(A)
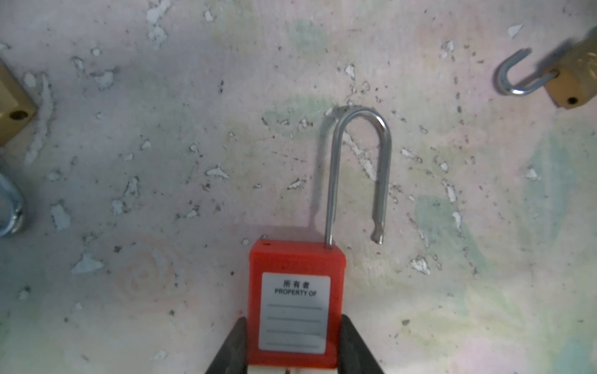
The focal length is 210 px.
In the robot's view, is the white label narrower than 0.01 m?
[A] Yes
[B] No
B
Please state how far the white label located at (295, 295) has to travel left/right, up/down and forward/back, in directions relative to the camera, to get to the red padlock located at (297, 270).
right 0.001 m, up 0.009 m, back 0.000 m
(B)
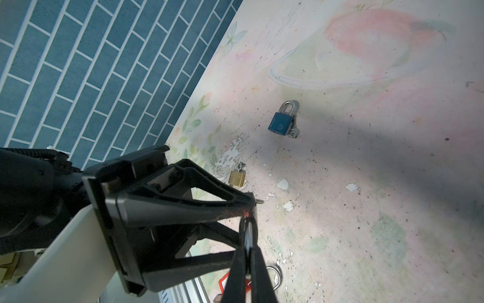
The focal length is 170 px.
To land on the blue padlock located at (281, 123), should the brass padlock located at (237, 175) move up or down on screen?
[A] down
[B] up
B
